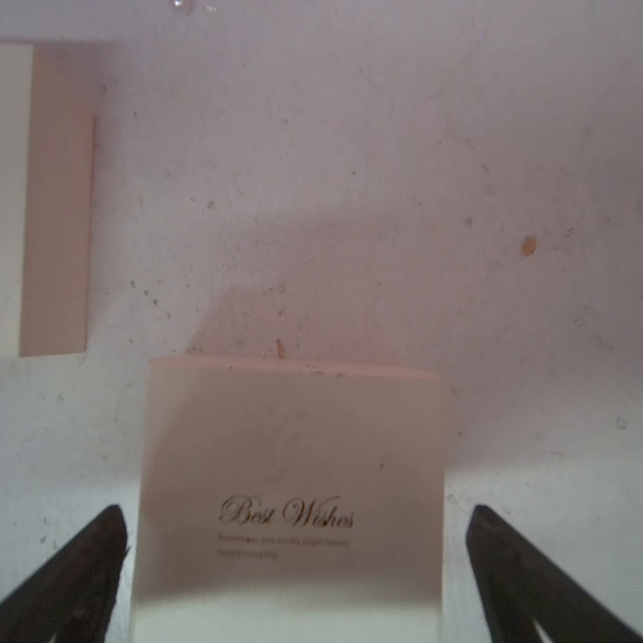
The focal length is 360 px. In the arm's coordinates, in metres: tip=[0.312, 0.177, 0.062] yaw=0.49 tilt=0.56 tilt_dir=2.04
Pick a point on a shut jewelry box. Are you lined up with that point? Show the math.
Shut jewelry box: at (291, 485)
Going straight down, the gripper lands at: (298, 507)
Offset right in the picture ~ -0.003 m
Offset up in the picture ~ 0.006 m
Picture right, in the arm's axes = (cos(yaw), sin(yaw)) = (cos(0.49), sin(0.49)) = (0.882, 0.471)
Picture up, in the arm's axes = (-sin(yaw), cos(yaw)) = (-0.471, 0.882)
Move = offset right * picture right + offset up * picture up = -0.003 * (0.882, 0.471) + 0.006 * (-0.471, 0.882) = (-0.005, 0.004) m
Goal = tip + move = (0.312, 0.177) + (-0.005, 0.004) = (0.307, 0.181) m
Distance to move = sqrt((-0.005)**2 + 0.004**2) = 0.006 m
Lined up (within 0.02 m)? 0.006 < 0.02, so yes
